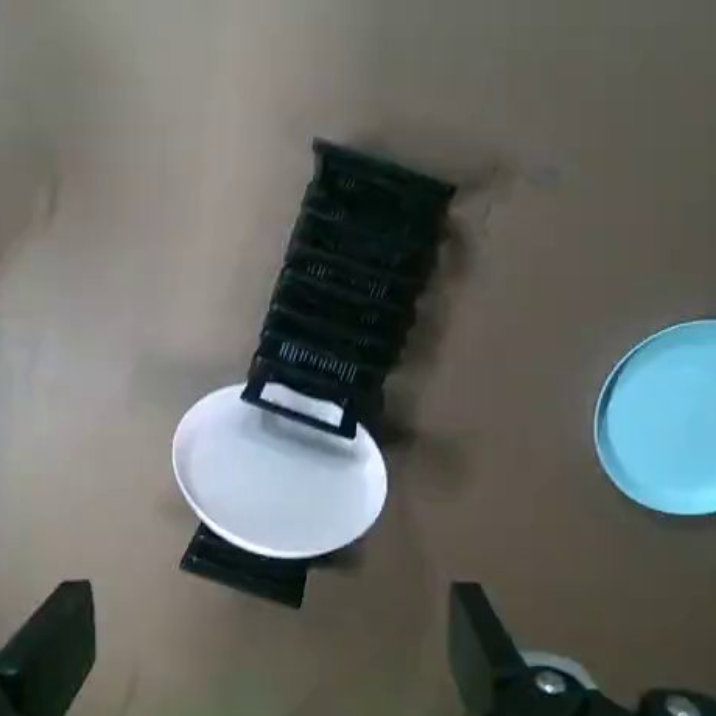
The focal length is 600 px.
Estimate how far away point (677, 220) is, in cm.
53.3
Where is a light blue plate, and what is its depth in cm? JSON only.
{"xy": [699, 416], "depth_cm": 56.4}
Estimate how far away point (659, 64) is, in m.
0.510
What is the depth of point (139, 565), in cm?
65.5
